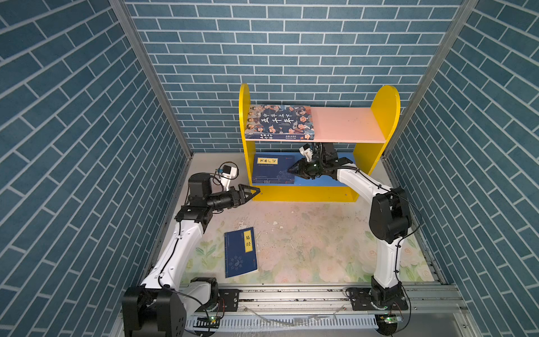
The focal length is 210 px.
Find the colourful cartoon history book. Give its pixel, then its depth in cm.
(264, 122), 73.6 cm
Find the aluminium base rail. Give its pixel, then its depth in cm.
(240, 311), 73.4 cm
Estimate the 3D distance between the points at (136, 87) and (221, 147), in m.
0.525
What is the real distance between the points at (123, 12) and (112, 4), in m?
0.034
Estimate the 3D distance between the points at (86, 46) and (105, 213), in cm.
50.5
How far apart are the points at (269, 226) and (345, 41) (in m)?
0.842
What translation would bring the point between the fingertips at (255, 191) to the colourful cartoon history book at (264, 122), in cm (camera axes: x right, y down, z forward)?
3.6, -25.1, -1.9
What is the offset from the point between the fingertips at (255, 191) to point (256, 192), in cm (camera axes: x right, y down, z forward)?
1.0, -0.3, -4.4
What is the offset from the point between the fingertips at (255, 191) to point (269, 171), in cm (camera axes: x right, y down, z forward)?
4.4, -7.5, 17.7
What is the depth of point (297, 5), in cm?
73.1
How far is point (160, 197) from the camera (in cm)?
99.2
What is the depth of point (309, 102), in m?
1.023
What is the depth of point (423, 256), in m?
0.863
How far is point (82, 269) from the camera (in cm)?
59.0
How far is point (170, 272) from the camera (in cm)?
43.0
